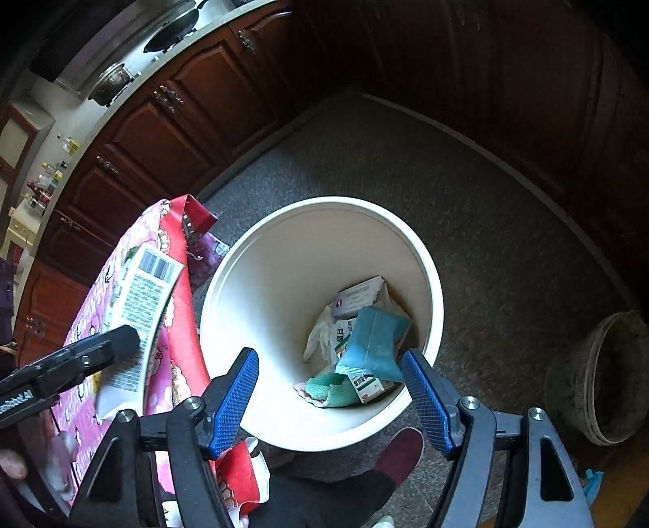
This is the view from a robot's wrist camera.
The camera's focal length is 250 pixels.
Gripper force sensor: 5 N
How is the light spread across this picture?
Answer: Uneven, with dark corners
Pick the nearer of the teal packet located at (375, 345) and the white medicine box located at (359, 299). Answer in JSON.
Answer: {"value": "teal packet"}
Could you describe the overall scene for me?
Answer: A gripper with blue pads is held above a large white bin containing some discarded packaging. Around it are a dark speckled floor and curved-looking rows of reddish-brown wooden kitchen cabinets. A person in brightly patterned pink and red clothing is standing beside the bin.
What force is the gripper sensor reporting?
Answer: 5 N
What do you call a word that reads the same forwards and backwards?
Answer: A word like that is called a palindrome.
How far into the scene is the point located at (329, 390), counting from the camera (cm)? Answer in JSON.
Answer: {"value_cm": 35.8}
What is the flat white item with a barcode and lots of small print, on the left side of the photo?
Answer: It is a printed package or label.
